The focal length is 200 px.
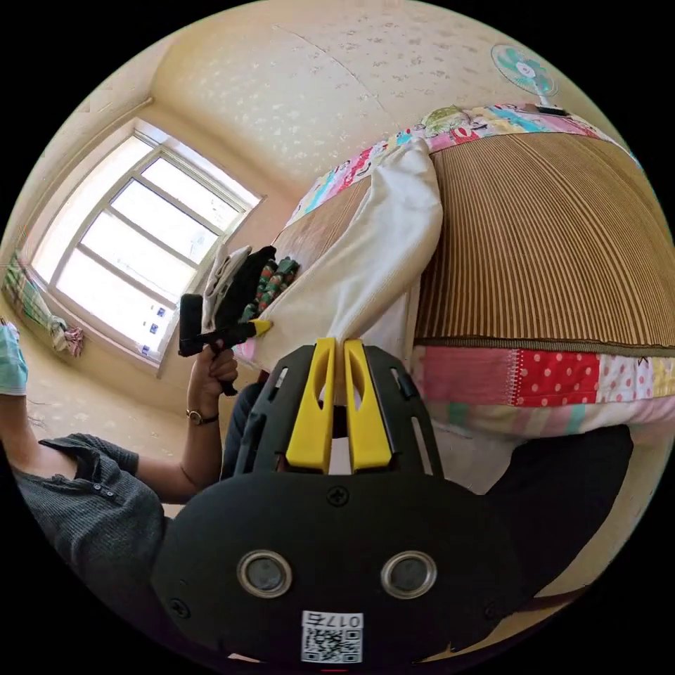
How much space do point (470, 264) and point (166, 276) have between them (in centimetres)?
192.3

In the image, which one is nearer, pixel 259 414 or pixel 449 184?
pixel 259 414

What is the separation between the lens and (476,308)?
0.199 m

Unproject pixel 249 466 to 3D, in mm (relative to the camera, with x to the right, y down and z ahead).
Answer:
(-29, 42, 56)

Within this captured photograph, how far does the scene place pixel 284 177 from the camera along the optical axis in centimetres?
143.7

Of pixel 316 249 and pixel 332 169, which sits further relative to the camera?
pixel 332 169

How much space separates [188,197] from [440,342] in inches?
87.37

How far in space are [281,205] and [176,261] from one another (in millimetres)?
1096

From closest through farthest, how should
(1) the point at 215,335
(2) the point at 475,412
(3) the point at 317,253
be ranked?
(2) the point at 475,412 < (1) the point at 215,335 < (3) the point at 317,253

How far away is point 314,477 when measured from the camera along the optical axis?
48 millimetres

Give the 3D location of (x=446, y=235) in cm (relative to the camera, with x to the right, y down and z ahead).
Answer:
(19.0, -18.6, 27.7)

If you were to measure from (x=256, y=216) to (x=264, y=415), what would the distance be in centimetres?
197.4

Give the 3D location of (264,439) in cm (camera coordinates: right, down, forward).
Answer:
(-2.6, 3.4, 6.4)

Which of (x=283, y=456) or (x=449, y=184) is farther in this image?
(x=449, y=184)

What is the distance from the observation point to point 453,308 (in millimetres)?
220

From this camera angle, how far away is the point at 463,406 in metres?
0.194

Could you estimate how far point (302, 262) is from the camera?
66.6 cm

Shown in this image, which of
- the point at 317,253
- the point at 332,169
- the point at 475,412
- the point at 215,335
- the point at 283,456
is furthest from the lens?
the point at 332,169

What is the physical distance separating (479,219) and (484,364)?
0.852ft

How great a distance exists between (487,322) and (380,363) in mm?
176

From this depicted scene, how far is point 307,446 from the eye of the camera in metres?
0.063

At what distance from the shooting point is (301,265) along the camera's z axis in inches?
25.93

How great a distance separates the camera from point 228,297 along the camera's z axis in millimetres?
553
